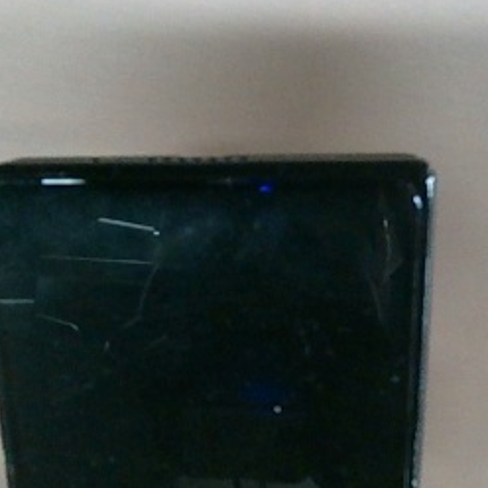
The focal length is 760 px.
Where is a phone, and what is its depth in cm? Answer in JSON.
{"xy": [205, 321], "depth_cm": 11.9}
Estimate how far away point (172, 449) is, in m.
0.125
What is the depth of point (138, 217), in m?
0.114
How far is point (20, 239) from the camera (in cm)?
11.6
